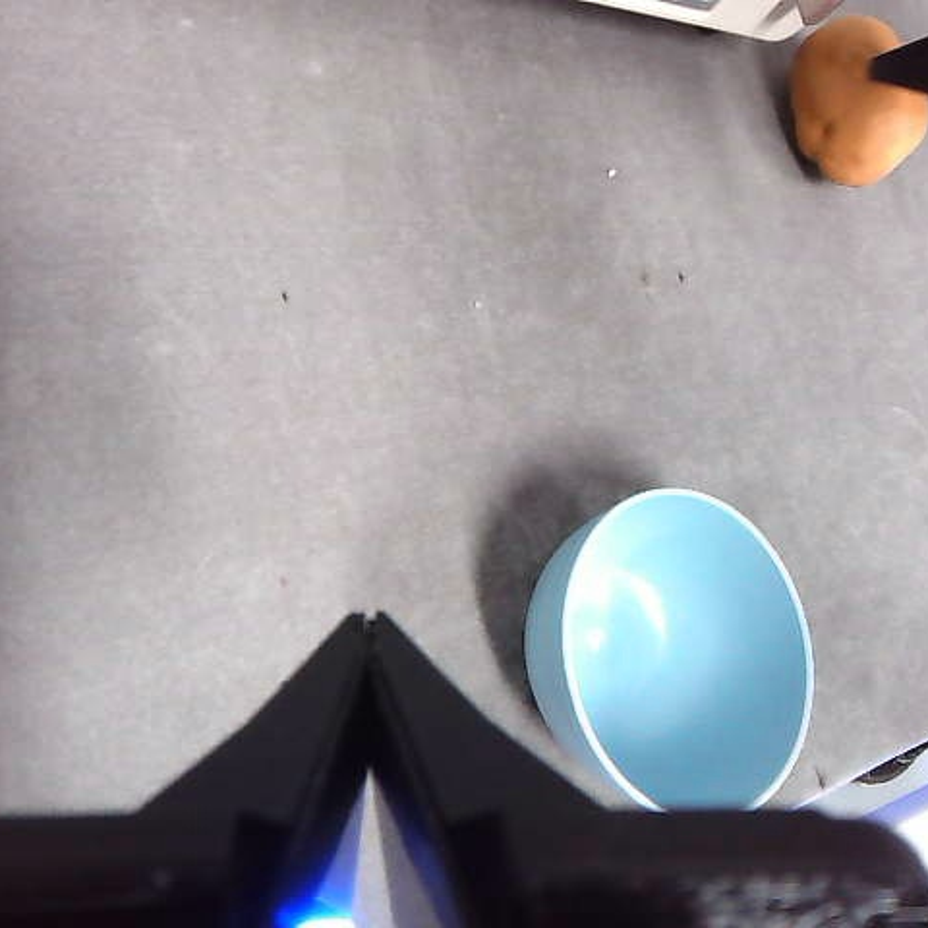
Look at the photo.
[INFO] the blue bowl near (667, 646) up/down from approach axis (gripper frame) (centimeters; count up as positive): -13
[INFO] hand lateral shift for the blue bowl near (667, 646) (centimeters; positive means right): +13
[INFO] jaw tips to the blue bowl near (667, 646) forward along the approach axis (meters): 0.22
